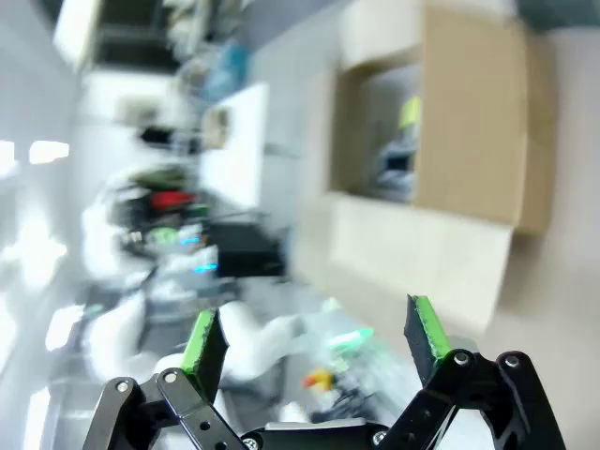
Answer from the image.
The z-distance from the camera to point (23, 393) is 191.1cm.
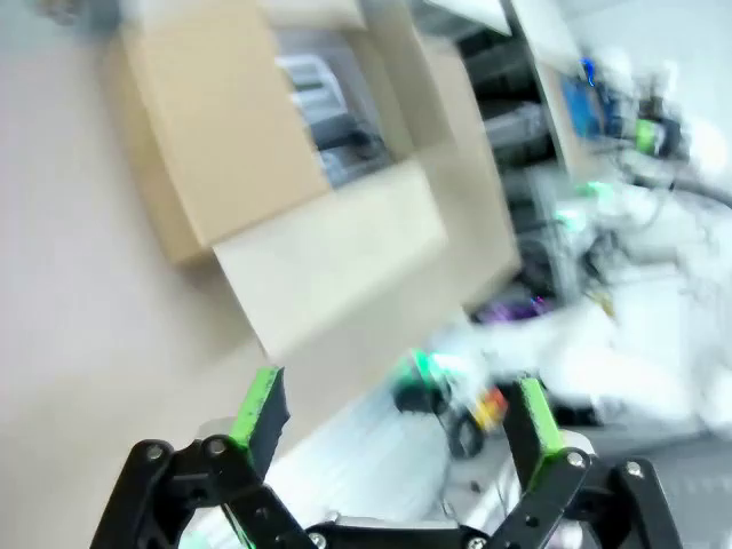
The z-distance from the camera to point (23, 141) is 30.6cm.
